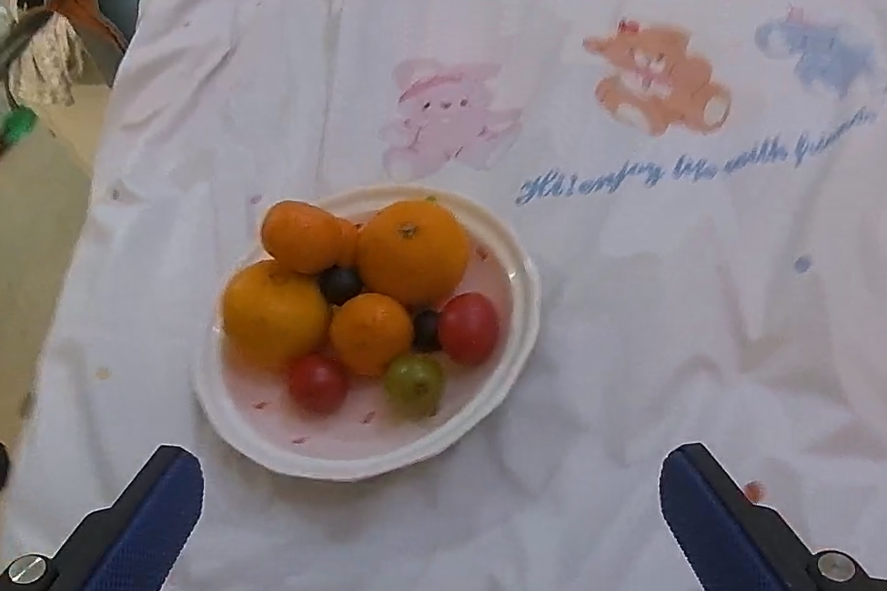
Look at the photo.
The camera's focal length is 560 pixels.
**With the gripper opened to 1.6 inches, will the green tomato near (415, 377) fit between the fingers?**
yes

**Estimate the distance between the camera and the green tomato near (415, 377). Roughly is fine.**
11 inches

